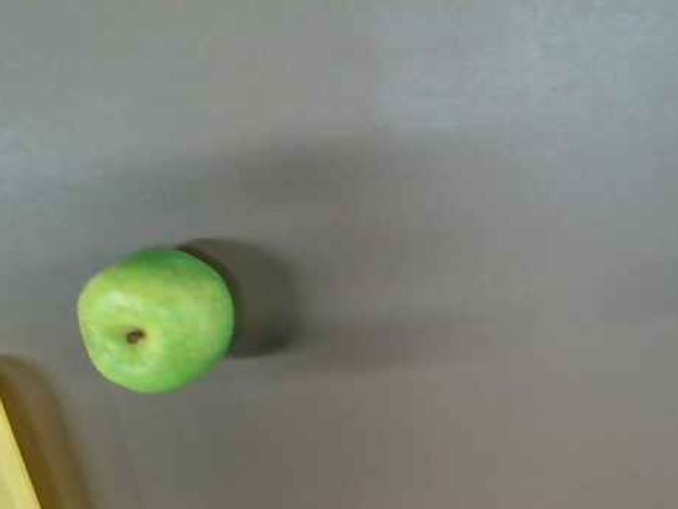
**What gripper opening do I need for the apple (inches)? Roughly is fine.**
Roughly 3 inches

